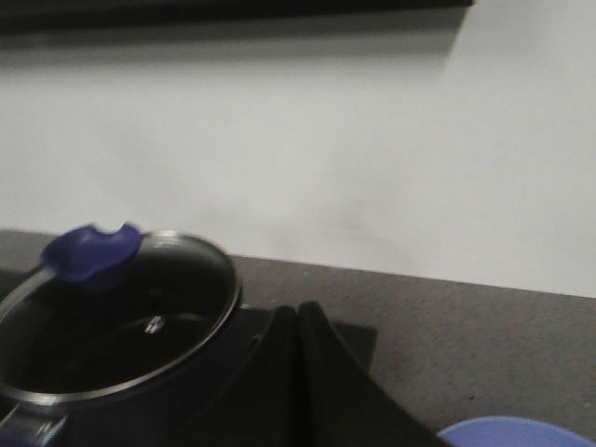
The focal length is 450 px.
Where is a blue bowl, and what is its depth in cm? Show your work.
Pixel: (495, 430)
Opposite edges: (440, 431), (570, 431)
Size in the image = 570 - 440 = 130 px
True size ≈ 8.0 cm
Depth = focal length × true size / size in the image = 450 × 8.0 / 130 = 27.7 cm
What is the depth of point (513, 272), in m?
0.535
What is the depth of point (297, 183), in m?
0.546
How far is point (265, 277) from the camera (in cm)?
57.0
